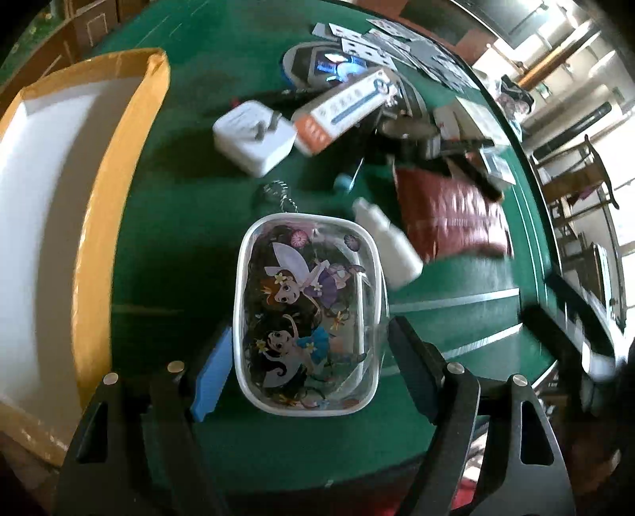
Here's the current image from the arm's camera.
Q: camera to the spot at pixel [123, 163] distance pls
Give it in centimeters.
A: 11.6 cm
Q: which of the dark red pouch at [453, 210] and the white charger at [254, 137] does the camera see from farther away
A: the dark red pouch
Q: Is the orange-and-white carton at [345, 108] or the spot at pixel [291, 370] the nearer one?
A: the spot at pixel [291, 370]
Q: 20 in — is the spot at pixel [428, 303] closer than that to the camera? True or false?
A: true
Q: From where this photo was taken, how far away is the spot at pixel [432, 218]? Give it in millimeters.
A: 176 mm
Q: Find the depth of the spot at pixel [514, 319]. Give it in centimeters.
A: 21.6 cm
